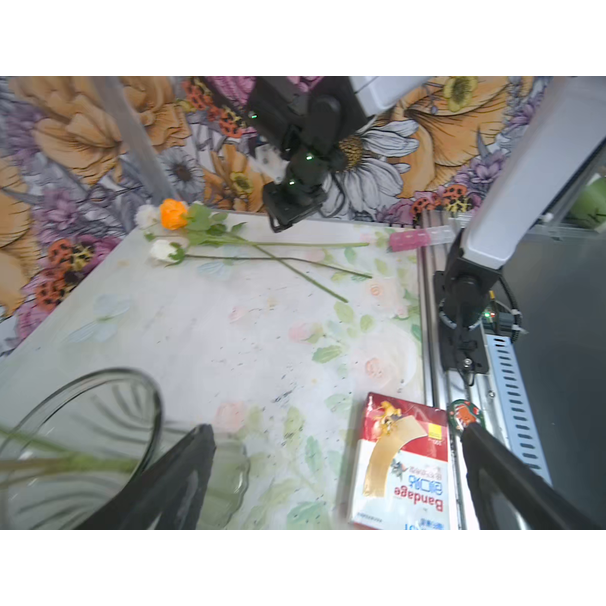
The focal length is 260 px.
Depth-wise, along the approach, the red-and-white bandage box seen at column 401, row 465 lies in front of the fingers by 12.1cm.
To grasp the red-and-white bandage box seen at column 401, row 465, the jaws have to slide right.
